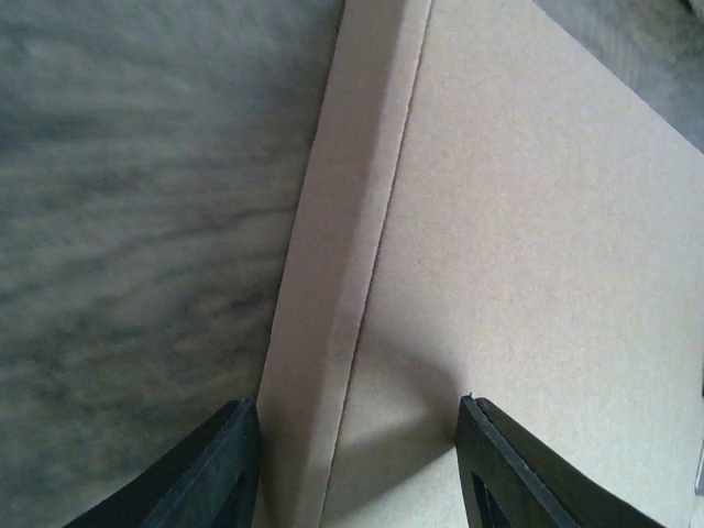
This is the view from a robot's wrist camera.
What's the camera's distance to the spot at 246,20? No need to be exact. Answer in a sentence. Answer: The spot at 246,20 has a depth from the camera of 10 cm.
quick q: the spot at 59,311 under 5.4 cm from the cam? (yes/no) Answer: No
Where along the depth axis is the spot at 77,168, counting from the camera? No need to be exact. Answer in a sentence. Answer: The camera is separated from the spot at 77,168 by 8 cm.
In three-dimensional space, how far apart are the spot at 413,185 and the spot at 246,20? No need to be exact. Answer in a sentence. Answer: As the crow flies, the spot at 413,185 to the spot at 246,20 is 5 cm.
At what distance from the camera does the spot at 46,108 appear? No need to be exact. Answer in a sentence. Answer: The z-distance from the camera to the spot at 46,108 is 8 cm.
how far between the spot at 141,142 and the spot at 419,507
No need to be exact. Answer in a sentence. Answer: From the spot at 141,142 to the spot at 419,507 it is 10 cm.
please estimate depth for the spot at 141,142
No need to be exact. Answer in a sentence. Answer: Along the camera's viewing axis, the spot at 141,142 is 9 cm out.
